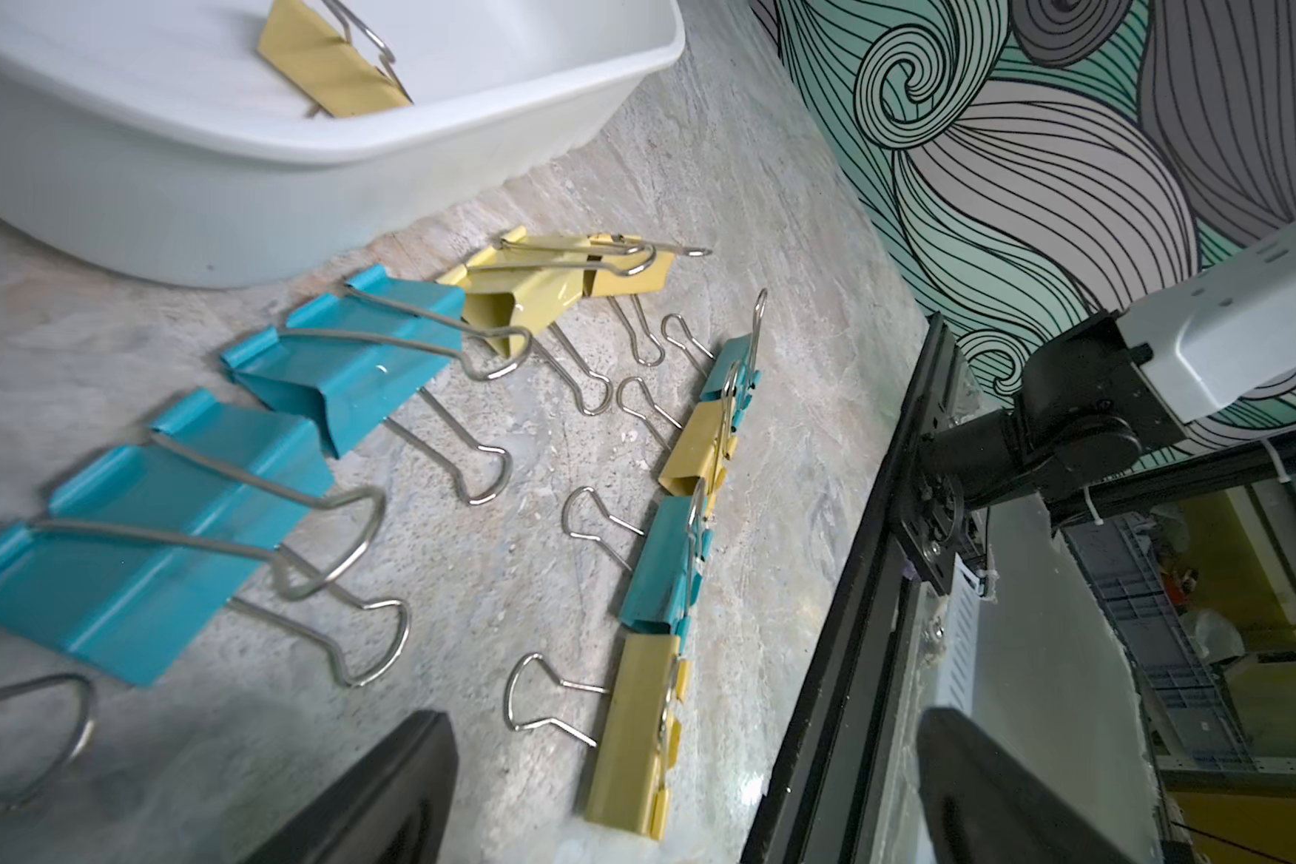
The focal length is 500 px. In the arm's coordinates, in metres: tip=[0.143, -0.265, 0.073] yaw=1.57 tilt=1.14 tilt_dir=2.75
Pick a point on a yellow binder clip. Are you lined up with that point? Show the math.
Yellow binder clip: pixel (636, 756)
Spot straight below the gripper: (528, 744)
Offset right in the image ≈ 0.027 m
Offset up in the image ≈ -0.003 m
Image right, in the arm's axes = (cos(yaw), sin(yaw)) = (cos(1.57), sin(1.57)) = (0.001, 1.000)
Image up, in the arm's axes = (-sin(yaw), cos(yaw)) = (-1.000, 0.001)
Move = offset right × image right + offset up × image up = 0.027 × (0.001, 1.000) + (-0.003) × (-1.000, 0.001) = (0.003, 0.027) m
Target = tip + move = (0.143, -0.265) + (0.003, 0.027) = (0.146, -0.238) m
Length of the move = √(0.003² + 0.027²) = 0.027 m
Lined up (within 0.02 m)? 0.027 ≥ 0.02, so no
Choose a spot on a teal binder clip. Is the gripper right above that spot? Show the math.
Teal binder clip: pixel (355, 353)
Spot straight below the gripper: (528, 744)
Offset right in the image ≈ -0.070 m
Offset up in the image ≈ 0.076 m
Image right, in the arm's axes = (cos(yaw), sin(yaw)) = (cos(1.57), sin(1.57)) = (0.001, 1.000)
Image up, in the arm's axes = (-sin(yaw), cos(yaw)) = (-1.000, 0.001)
Move = offset right × image right + offset up × image up = -0.070 × (0.001, 1.000) + 0.076 × (-1.000, 0.001) = (-0.076, -0.070) m
Target = tip + move = (0.143, -0.265) + (-0.076, -0.070) = (0.067, -0.335) m
Length of the move = √((-0.076)² + (-0.070)²) = 0.103 m
Lined up (within 0.02 m)? 0.103 ≥ 0.02, so no
